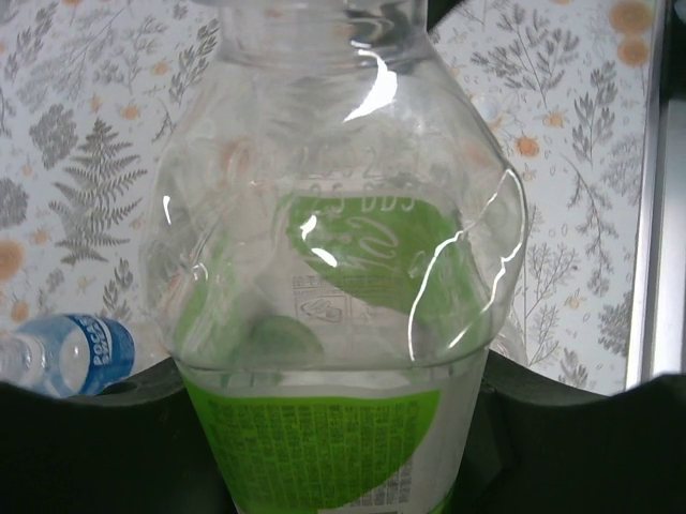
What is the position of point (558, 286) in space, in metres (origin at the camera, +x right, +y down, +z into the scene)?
(0.186, 0.024, 0.353)

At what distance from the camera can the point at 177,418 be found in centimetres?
6.7

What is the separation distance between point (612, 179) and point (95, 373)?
435 millimetres

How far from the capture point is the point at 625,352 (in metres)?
0.34

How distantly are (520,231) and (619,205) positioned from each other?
91mm

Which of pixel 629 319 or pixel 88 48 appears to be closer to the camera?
pixel 629 319

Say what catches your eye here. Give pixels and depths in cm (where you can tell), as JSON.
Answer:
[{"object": "green-label bottle", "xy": [331, 268]}, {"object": "blue-label bottle", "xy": [75, 352], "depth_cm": 25.5}]

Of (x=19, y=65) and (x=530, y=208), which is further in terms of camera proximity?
(x=19, y=65)

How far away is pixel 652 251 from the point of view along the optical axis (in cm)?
35.3

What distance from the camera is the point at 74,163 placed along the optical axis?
430 mm

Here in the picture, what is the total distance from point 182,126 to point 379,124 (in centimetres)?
20.5

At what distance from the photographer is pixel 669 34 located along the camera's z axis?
394mm

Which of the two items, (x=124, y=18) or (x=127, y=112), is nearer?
(x=127, y=112)

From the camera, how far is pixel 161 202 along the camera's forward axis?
0.39 m

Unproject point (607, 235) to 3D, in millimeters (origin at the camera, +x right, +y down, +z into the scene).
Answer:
(232, -20, 359)

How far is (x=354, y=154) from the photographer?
337 mm

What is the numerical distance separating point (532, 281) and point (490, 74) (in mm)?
206

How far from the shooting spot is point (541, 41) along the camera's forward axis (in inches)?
16.13
